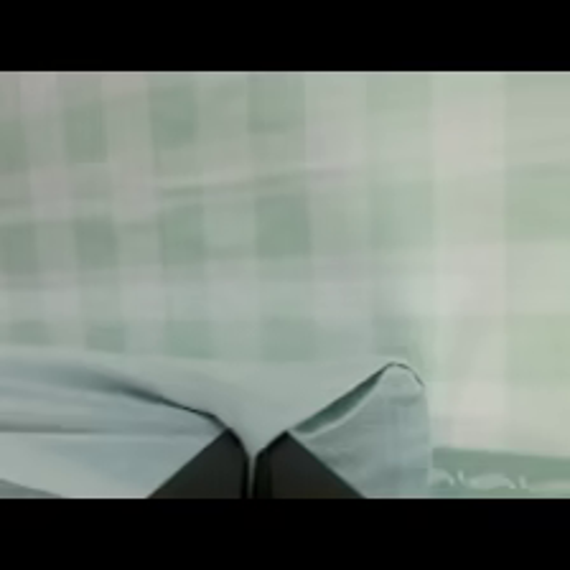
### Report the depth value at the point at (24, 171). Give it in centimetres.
Estimated at 48.5cm.

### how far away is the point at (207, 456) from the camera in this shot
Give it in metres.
Close to 0.158m.

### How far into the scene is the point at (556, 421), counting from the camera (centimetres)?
Estimated at 34.5cm.

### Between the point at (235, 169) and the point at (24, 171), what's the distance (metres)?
Approximately 0.191m.

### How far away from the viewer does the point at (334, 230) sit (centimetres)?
39.0cm.

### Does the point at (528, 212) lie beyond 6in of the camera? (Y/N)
Y

